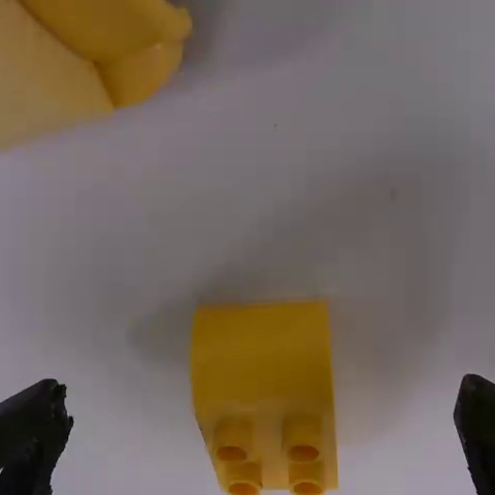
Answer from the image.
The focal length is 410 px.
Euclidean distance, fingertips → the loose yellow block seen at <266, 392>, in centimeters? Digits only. 1.2
